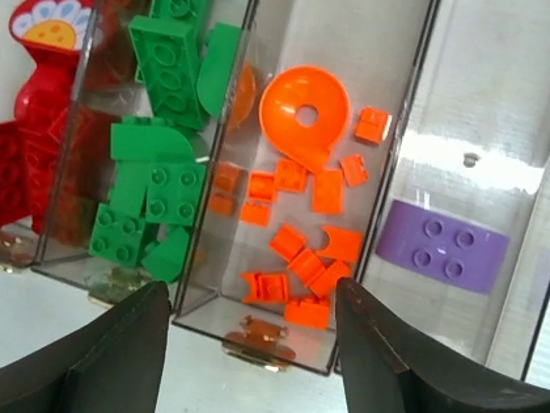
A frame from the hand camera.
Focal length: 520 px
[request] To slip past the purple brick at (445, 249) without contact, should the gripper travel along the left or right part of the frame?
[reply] Left.
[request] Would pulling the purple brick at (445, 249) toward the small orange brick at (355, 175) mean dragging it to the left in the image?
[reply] Yes.
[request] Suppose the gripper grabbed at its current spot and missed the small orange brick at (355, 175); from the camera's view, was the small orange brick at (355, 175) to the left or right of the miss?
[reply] Right.
